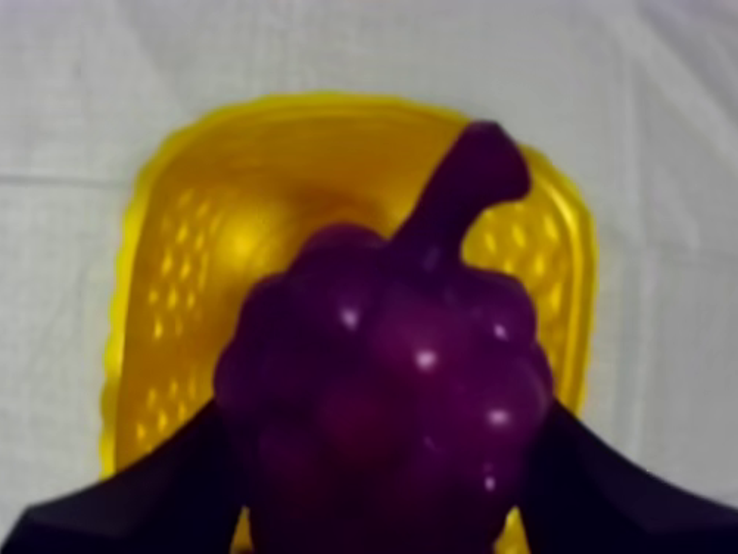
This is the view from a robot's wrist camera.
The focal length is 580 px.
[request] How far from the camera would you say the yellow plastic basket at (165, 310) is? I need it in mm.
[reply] Estimated at 234 mm.
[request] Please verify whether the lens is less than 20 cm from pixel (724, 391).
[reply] no
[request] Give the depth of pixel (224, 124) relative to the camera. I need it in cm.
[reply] 19.0 cm.
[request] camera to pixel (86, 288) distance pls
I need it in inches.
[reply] Its depth is about 11.1 in.
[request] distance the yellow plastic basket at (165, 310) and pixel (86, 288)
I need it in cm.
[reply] About 8.2 cm, straight-line.
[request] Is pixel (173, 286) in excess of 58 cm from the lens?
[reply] no
